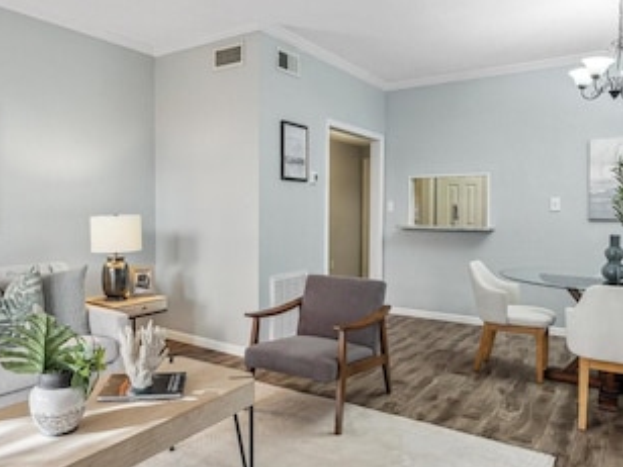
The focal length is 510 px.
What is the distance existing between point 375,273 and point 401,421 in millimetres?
2994

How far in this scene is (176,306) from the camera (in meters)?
4.58

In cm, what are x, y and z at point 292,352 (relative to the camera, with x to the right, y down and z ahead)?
(-12, 65, 282)

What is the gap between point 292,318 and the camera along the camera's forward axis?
447 centimetres

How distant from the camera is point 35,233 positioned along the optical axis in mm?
3684

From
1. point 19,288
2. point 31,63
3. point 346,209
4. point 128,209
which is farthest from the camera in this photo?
point 346,209

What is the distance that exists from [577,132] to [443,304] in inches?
84.4

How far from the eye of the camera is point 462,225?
5.45 meters

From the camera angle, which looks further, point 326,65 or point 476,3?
point 326,65

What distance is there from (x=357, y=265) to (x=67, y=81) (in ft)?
14.6

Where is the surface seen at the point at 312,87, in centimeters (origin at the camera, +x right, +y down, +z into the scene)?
(-1, -134, 466)

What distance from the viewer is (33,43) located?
3612mm

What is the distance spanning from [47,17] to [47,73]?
0.41 metres

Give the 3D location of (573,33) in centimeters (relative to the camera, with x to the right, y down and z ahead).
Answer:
(210, -163, 424)

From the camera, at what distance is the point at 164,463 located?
7.80 ft

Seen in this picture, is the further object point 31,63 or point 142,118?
point 142,118

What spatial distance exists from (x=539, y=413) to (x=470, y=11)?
276cm

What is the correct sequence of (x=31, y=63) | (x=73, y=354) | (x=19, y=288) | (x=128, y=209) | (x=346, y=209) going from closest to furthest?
1. (x=73, y=354)
2. (x=19, y=288)
3. (x=31, y=63)
4. (x=128, y=209)
5. (x=346, y=209)

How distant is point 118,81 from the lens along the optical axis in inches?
167

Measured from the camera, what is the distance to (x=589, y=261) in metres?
4.91

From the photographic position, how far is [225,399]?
6.79 feet

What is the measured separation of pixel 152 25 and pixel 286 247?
2109 millimetres

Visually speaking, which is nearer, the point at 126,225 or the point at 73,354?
the point at 73,354
